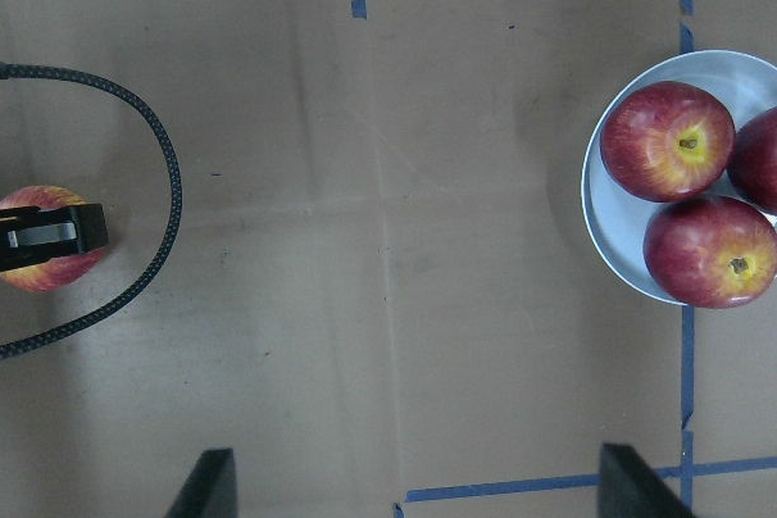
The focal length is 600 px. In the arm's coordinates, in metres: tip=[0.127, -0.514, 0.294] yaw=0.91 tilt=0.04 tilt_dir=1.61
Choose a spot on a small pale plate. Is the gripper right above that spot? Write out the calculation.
Small pale plate: at (741, 80)
Spot straight below the gripper: (378, 293)
Error right in the image ≈ 0.263 m
Error up in the image ≈ 0.151 m
Image right, in the arm's axes = (cos(yaw), sin(yaw)) = (cos(0.91), sin(0.91)) = (0.614, 0.790)
Image up, in the arm's axes = (-sin(yaw), cos(yaw)) = (-0.790, 0.614)
Move = error right * image right + error up * image up = 0.263 * (0.614, 0.790) + 0.151 * (-0.790, 0.614) = (0.042, 0.300) m
Goal = tip + move = (0.127, -0.514) + (0.042, 0.300) = (0.169, -0.214) m
Length of the move = sqrt(0.042^2 + 0.300^2) = 0.303 m
Lined up (within 0.02 m)? 0.303 >= 0.02, so no
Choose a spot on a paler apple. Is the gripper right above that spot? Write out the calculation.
Paler apple: at (667, 137)
Spot straight below the gripper: (378, 293)
Error right in the image ≈ 0.179 m
Error up in the image ≈ 0.105 m
Image right, in the arm's axes = (cos(yaw), sin(yaw)) = (cos(0.91), sin(0.91)) = (0.614, 0.790)
Image up, in the arm's axes = (-sin(yaw), cos(yaw)) = (-0.790, 0.614)
Move = error right * image right + error up * image up = 0.179 * (0.614, 0.790) + 0.105 * (-0.790, 0.614) = (0.027, 0.206) m
Goal = tip + move = (0.127, -0.514) + (0.027, 0.206) = (0.154, -0.308) m
Length of the move = sqrt(0.027^2 + 0.206^2) = 0.208 m
Lined up (within 0.02 m)? 0.208 >= 0.02, so no
